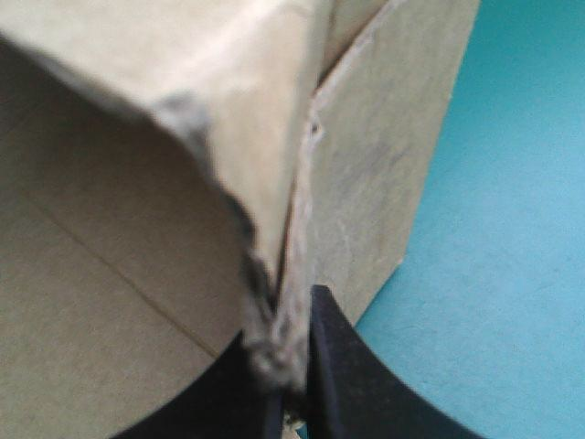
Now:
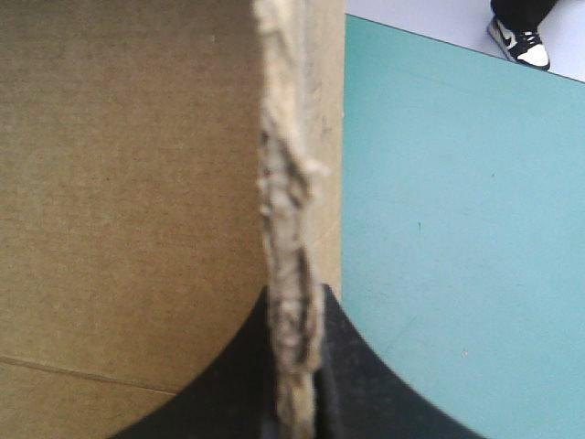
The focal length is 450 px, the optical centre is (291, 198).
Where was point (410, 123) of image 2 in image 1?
out of view
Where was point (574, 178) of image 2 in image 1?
out of view
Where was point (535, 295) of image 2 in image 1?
out of view
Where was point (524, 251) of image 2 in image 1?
out of view
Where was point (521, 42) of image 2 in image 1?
out of view
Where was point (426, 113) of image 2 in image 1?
out of view
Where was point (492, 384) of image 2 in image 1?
out of view
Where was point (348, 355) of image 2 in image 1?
on the gripper
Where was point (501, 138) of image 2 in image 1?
out of view
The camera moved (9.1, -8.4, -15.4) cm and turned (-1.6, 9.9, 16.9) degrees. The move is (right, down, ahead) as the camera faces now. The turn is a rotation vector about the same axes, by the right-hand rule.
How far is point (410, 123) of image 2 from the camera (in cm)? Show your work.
Same point in image 1: out of view, so can't triangulate
Depth ≈ 47.4 cm
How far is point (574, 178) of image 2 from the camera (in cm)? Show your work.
Same point in image 1: out of view, so can't triangulate
Depth ≈ 43.8 cm
